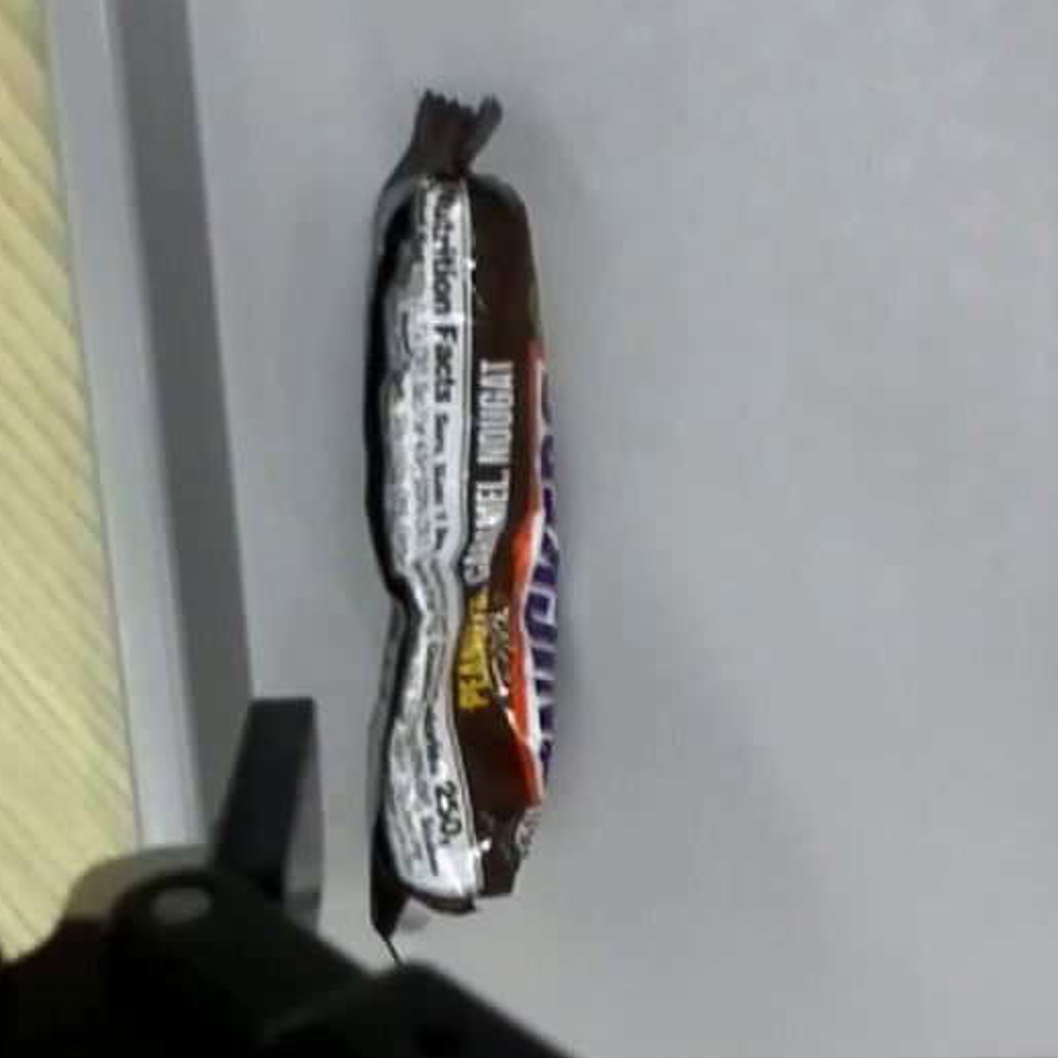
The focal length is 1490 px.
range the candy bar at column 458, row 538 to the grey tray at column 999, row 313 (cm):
10.1
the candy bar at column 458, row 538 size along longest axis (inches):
5.1
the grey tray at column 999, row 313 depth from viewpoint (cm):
25.2
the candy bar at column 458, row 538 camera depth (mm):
233
